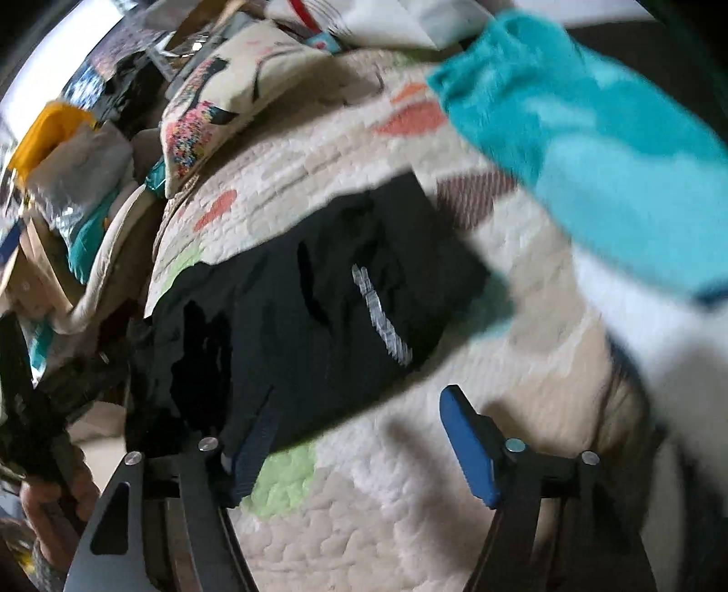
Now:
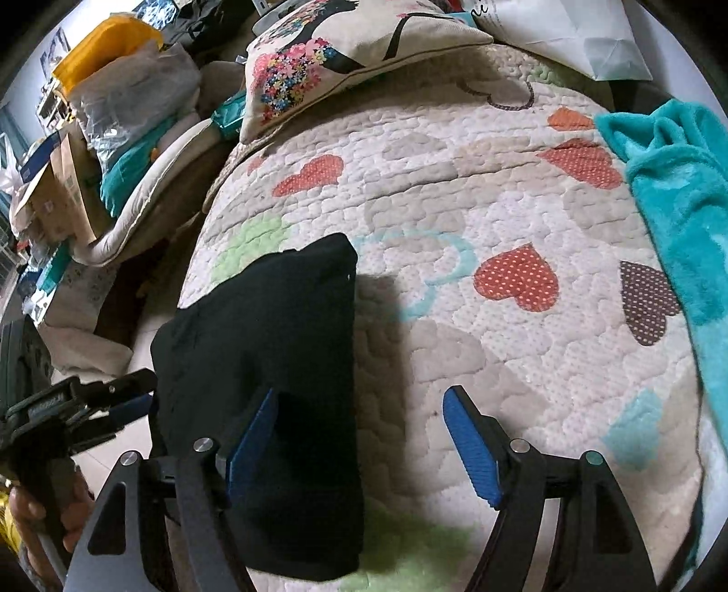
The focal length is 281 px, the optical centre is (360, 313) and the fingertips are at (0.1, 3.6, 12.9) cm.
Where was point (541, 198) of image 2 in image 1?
[369, 165]
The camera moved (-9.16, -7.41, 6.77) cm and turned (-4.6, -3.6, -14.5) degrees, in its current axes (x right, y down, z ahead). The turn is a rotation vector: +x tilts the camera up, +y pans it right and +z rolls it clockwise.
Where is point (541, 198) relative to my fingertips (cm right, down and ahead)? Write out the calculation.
In image 1: (369, 165)
Lens distortion: too large to triangulate
Estimated depth ≈ 19.6 cm
Right of the camera ≈ 16.1 cm
Down from the camera ≈ -10.2 cm
From the fingertips = (right, down, depth) − fingertips = (16.1, -10.2, 19.6) − (0.1, 3.6, 12.9) = (16.0, -13.8, 6.7) cm
Between the fingers? no
